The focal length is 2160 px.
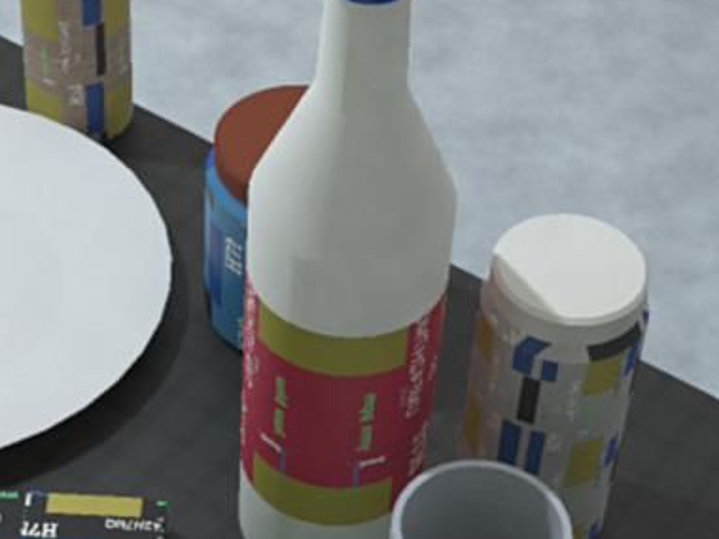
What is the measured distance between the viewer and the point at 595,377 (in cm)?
82.5

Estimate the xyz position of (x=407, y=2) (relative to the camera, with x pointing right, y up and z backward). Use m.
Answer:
(0.016, 0.088, -0.721)

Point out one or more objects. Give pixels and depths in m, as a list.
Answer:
- can (76,0): 1.009 m

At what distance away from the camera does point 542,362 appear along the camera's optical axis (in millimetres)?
819

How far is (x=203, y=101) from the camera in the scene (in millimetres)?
2128

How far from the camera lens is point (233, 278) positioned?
950mm

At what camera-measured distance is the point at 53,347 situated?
970mm

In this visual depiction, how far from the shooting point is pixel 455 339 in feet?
3.27

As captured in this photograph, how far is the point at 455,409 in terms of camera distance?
3.174 feet

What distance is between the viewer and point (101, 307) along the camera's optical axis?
98.4 cm
